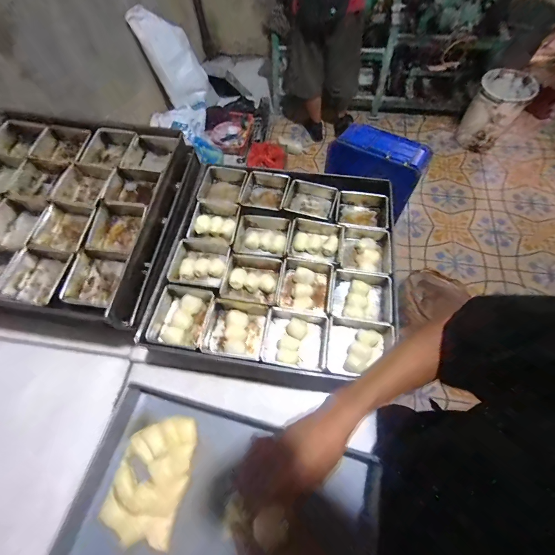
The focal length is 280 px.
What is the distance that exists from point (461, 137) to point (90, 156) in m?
2.241

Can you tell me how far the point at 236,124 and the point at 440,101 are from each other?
4.930ft

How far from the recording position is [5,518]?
621mm

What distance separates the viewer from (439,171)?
1.833 metres

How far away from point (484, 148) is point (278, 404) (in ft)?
7.199

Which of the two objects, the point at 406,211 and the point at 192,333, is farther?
the point at 406,211

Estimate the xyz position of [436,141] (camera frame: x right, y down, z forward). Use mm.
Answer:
(1151, -985, 2015)

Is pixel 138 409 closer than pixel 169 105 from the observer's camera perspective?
Yes

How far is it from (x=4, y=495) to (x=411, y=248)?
5.996 feet

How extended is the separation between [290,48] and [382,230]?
6.217 ft

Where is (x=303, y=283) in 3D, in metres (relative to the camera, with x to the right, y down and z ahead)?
(0.053, 0.012, 0.559)

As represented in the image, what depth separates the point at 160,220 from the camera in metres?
0.586

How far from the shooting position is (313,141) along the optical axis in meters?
2.171

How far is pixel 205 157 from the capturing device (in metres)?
1.742

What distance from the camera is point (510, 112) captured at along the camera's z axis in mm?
1688

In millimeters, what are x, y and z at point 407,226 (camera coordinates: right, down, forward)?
(791, -313, 1698)

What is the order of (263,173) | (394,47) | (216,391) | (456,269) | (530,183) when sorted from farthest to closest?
(394,47) → (530,183) → (456,269) → (263,173) → (216,391)

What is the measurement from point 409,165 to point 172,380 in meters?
1.139

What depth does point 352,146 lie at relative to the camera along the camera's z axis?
1233mm

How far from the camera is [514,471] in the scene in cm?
35.0

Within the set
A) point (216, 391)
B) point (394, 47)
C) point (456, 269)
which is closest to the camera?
point (216, 391)

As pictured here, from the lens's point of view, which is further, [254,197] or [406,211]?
[406,211]

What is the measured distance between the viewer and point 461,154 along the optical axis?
6.067ft
